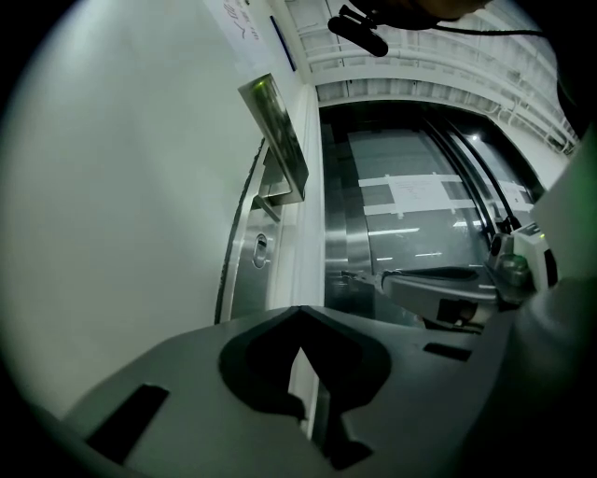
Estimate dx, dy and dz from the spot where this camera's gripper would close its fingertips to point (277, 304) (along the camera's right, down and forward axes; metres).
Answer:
(-0.035, 0.035, 0.064)

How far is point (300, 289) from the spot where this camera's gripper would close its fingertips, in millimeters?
102

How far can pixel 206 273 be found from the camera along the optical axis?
101 mm

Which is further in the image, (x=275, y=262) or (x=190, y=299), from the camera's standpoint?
(x=275, y=262)

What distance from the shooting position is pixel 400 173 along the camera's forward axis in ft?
2.231

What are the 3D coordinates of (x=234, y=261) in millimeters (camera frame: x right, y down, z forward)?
(-58, 22, 122)

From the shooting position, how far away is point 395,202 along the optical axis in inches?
24.97

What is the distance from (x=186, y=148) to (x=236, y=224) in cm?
8.2

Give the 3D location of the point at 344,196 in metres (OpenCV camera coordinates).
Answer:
(0.255, -0.224, 0.730)

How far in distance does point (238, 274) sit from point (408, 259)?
2.219 feet

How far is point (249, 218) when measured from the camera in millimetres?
141

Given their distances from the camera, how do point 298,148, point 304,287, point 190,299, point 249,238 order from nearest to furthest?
point 190,299 < point 298,148 < point 249,238 < point 304,287

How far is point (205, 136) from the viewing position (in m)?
0.097

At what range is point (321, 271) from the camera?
27.6 cm

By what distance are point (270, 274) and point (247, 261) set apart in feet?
0.157

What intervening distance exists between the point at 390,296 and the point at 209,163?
0.206m

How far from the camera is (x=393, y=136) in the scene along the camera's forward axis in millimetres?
804

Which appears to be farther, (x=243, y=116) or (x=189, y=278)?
(x=243, y=116)

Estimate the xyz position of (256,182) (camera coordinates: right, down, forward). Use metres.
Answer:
(-0.050, -0.065, 0.157)

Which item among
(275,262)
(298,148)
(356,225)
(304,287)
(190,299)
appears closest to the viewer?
(190,299)

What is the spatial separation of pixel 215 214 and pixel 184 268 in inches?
2.10

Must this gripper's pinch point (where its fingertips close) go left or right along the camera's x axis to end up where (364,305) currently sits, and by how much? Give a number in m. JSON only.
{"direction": "right", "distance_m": 0.263}

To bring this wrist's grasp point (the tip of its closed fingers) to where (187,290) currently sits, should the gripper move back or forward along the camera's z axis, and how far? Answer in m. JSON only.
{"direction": "back", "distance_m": 0.027}

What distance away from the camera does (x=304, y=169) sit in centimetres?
13.7

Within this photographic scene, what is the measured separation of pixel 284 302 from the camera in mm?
180
